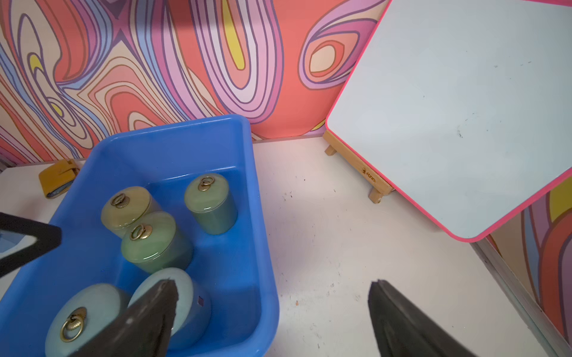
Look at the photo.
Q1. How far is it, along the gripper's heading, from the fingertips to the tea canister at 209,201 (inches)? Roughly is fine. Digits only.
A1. 9

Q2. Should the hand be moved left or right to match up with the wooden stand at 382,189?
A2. right

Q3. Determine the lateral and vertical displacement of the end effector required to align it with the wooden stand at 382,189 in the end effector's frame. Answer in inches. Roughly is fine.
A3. right by 8; down by 4

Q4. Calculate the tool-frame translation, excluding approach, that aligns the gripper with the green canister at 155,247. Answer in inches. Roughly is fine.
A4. left by 7; down by 5

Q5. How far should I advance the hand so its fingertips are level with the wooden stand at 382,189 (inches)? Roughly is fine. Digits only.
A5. 11

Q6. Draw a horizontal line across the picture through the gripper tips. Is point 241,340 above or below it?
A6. below

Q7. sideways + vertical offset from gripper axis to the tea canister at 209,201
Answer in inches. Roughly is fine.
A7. left by 5; down by 4

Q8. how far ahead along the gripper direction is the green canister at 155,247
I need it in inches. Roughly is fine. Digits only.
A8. 6

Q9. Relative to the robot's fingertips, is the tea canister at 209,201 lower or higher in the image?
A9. higher

